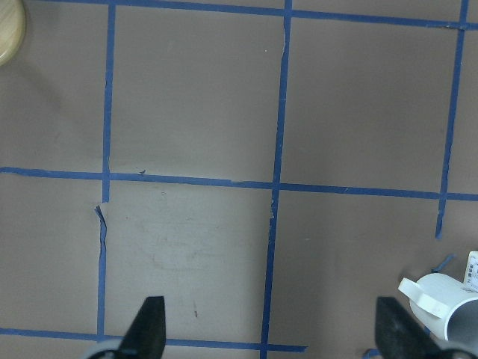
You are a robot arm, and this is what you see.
### gripper pushed 500 millimeters where it points... still short of the cup near 444,303? Answer yes or no.
No

### left or right of the gripper, the cup near 444,303?
right

